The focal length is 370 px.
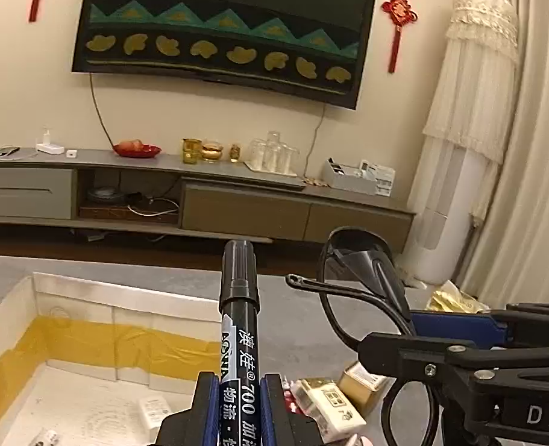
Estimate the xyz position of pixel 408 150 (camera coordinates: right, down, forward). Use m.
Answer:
(0.789, -0.443, 2.062)

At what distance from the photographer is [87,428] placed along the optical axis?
0.270 m

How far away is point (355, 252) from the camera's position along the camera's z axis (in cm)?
17.7

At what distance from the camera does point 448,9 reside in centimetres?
181.6

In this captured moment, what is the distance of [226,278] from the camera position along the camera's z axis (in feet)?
0.458

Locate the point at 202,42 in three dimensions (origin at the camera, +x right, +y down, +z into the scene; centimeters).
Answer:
(-30.3, -83.5, 152.7)

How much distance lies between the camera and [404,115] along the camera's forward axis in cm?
198.1

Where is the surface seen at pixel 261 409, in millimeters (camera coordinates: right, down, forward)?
(-3, 55, 101)

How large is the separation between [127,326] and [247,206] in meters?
1.278

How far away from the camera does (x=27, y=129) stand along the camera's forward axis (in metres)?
1.507

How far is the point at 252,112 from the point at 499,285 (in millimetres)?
1557

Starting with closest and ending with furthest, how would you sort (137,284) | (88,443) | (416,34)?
(88,443) → (137,284) → (416,34)

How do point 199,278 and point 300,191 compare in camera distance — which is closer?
point 199,278

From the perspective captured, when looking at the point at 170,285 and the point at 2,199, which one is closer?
the point at 170,285

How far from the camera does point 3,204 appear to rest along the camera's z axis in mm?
1323

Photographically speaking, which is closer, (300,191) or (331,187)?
(300,191)

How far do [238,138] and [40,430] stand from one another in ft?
5.537

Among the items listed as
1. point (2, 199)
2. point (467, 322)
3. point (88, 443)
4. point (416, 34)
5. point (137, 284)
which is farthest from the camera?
point (416, 34)

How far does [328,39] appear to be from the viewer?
1.646 m

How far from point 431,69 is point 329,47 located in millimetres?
697

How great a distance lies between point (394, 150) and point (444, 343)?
2069 mm

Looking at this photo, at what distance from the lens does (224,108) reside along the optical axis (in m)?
1.751

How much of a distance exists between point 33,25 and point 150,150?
930 mm
